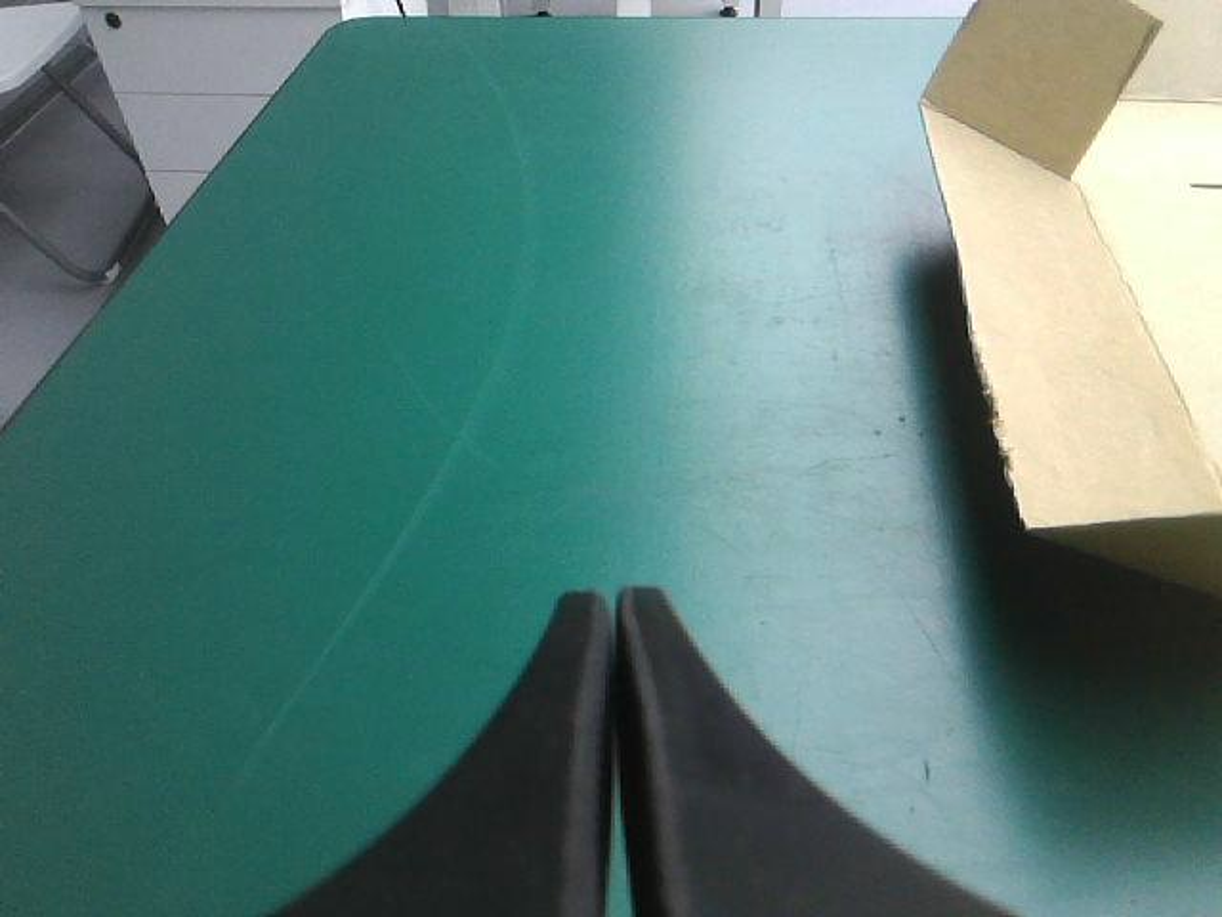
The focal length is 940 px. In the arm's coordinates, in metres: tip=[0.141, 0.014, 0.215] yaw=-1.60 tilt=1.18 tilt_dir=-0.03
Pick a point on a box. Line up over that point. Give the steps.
Box: at (1079, 344)
Going straight down, the gripper lands: below the picture
Offset right in the picture ≈ 0.184 m
Offset up in the picture ≈ 0.214 m
Picture right, in the arm's axes = (cos(yaw), sin(yaw)) = (cos(-1.60), sin(-1.60)) = (-0.029, -1.000)
Picture up, in the arm's axes = (-sin(yaw), cos(yaw)) = (1.000, -0.029)
Move = offset right * picture right + offset up * picture up = 0.184 * (-0.029, -1.000) + 0.214 * (1.000, -0.029) = (0.209, -0.190) m
New position = tip + move = (0.141, 0.014) + (0.209, -0.190) = (0.350, -0.176) m
Length of the move = sqrt(0.209^2 + (-0.190)^2) = 0.282 m
Lined up to begin with (within 0.02 m)? 0.282 >= 0.02, so no
